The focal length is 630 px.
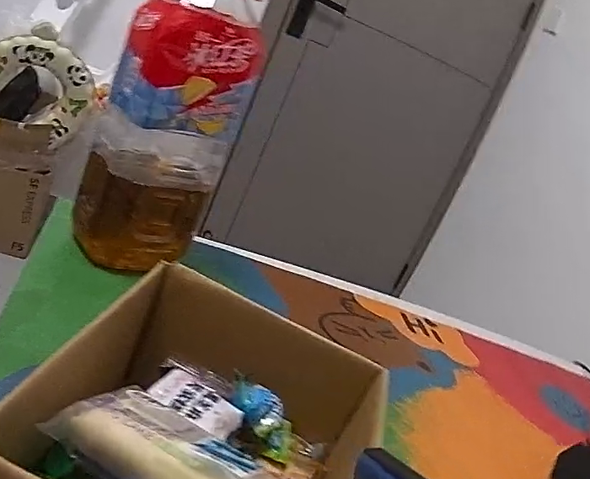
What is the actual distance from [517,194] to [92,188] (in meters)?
1.634

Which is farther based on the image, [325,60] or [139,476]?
[325,60]

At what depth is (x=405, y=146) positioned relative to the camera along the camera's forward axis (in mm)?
2163

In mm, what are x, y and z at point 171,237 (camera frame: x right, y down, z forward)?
(-110, -2, 555)

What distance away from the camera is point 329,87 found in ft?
6.671

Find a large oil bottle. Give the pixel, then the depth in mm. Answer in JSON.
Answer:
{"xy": [170, 125], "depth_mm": 496}

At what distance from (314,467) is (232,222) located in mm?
1832

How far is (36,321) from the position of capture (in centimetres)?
42.8

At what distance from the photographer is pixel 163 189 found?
0.523 meters

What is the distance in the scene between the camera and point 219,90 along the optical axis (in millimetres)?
503

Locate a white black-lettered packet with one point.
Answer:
(193, 398)

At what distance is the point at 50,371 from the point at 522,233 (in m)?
1.764

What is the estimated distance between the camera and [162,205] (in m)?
0.530

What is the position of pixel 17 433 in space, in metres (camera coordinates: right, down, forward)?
(-0.113, 0.079, 0.231)

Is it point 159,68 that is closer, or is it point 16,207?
point 159,68

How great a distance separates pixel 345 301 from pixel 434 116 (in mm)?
1586

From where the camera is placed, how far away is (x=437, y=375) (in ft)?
2.081

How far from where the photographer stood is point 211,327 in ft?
1.261

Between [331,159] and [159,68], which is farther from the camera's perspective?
[331,159]
